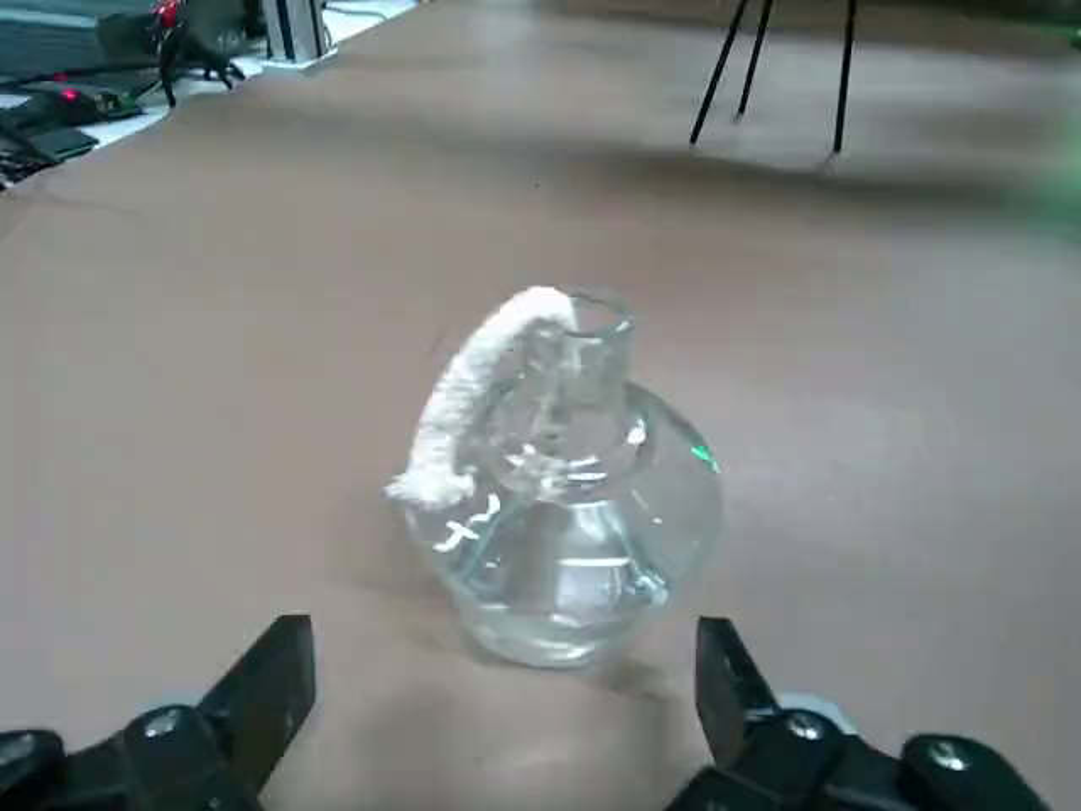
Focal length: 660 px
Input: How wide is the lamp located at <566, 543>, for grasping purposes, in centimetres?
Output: ~7.5 centimetres.
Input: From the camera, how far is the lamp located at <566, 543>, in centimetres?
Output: ~16.0 centimetres.
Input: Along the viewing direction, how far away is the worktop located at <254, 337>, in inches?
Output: ~11.1 inches.
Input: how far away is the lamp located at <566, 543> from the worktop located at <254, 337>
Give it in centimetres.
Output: ~18.9 centimetres.
